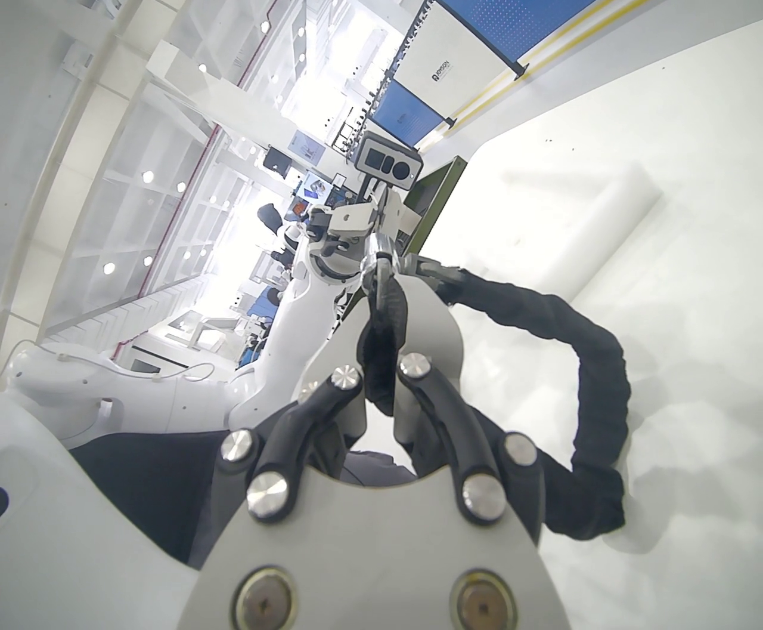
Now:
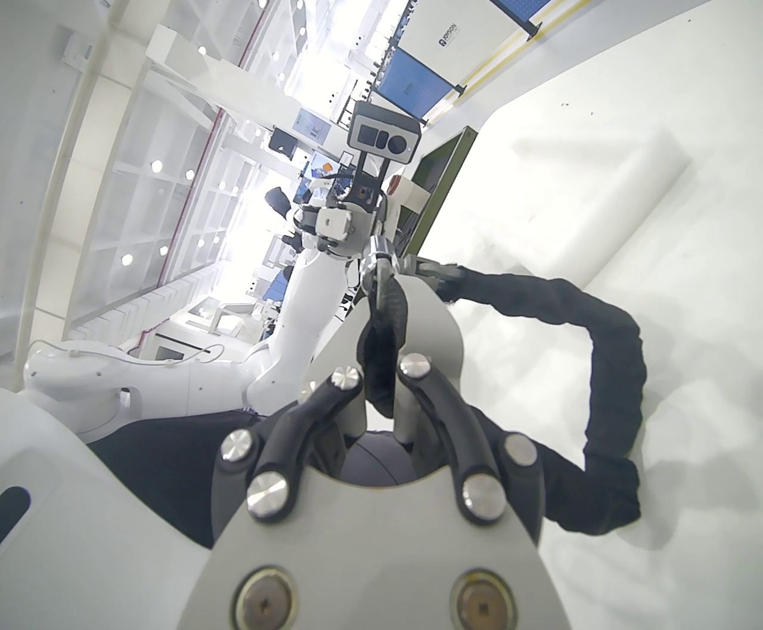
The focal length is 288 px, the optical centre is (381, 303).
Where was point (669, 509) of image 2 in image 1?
[650, 514]
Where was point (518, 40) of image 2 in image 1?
[506, 79]
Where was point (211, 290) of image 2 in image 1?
[194, 304]
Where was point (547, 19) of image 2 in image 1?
[534, 61]
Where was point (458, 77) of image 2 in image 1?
[449, 111]
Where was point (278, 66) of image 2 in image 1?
[276, 89]
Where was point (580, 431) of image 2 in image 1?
[569, 441]
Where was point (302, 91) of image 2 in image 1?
[298, 114]
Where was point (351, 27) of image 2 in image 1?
[349, 57]
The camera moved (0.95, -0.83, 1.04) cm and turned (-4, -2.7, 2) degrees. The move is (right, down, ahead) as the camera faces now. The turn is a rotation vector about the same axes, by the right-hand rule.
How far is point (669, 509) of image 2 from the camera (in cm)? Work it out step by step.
Same point in image 1: (650, 514)
Lens distortion: too large to triangulate
Estimated depth ≈ 16.3 cm
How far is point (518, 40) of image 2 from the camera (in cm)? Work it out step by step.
Same point in image 1: (506, 79)
Lens distortion: too large to triangulate
Estimated depth ≈ 259.4 cm
